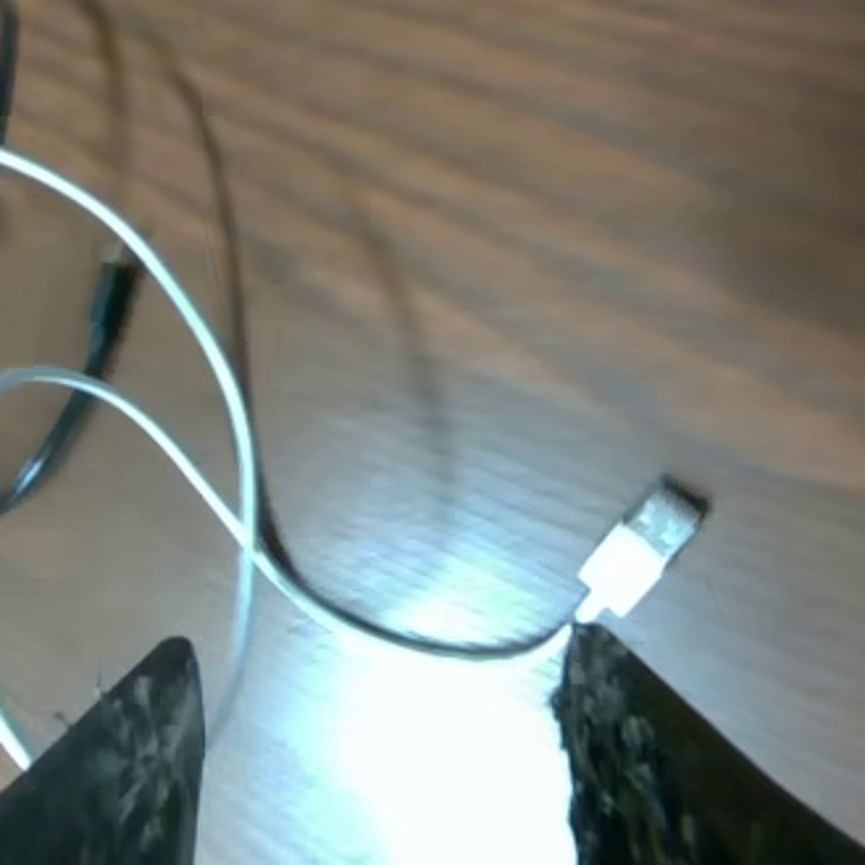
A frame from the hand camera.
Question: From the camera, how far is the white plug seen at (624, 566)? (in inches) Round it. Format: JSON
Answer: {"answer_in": 7}

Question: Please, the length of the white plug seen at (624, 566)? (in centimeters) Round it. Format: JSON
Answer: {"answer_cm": 4}

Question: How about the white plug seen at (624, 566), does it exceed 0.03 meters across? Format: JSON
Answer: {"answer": false}

